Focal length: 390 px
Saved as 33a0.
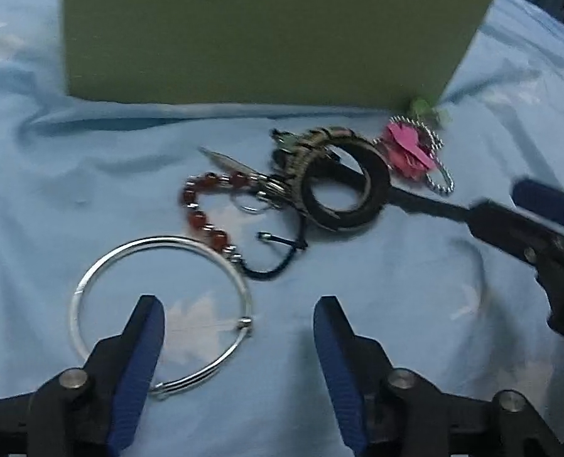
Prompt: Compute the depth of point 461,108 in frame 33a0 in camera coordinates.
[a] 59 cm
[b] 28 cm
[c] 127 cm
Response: [b] 28 cm

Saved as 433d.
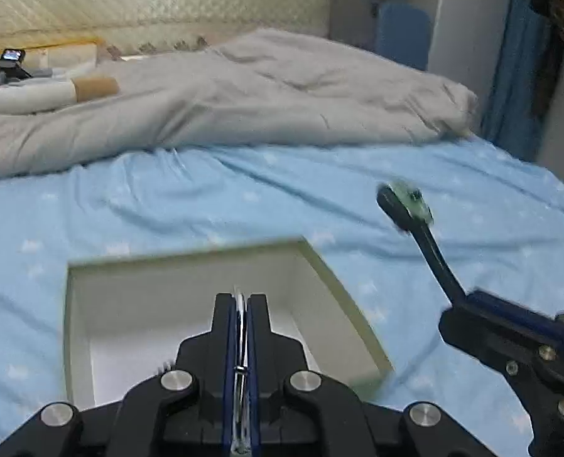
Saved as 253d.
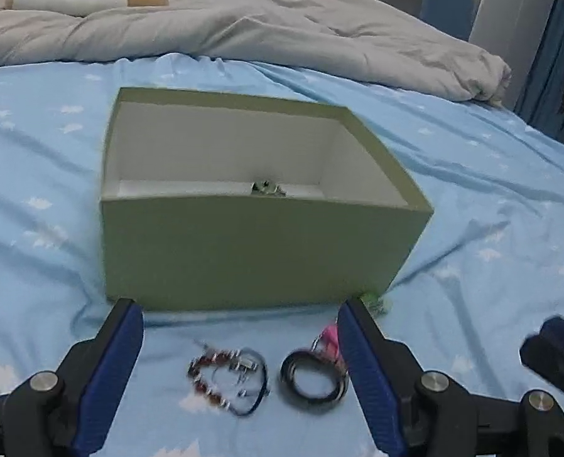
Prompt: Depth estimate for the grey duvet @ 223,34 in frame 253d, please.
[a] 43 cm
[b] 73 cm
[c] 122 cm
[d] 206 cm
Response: [b] 73 cm

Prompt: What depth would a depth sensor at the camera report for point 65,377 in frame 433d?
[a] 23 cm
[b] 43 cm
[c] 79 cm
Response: [a] 23 cm

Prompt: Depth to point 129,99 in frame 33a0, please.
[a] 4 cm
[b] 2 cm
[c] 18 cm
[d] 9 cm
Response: [c] 18 cm

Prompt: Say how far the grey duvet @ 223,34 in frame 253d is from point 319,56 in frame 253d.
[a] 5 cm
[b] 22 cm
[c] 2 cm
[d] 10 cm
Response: [b] 22 cm

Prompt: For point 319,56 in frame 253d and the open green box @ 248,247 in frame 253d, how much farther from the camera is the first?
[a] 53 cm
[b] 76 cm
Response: [a] 53 cm

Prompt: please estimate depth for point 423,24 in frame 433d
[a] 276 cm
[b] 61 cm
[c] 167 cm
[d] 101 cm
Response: [c] 167 cm

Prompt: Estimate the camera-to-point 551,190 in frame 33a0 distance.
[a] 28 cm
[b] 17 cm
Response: [b] 17 cm

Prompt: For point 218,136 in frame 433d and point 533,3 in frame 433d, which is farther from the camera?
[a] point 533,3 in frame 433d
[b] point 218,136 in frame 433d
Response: [a] point 533,3 in frame 433d

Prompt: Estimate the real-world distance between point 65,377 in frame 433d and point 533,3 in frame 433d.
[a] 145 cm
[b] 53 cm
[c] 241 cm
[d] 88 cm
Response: [c] 241 cm

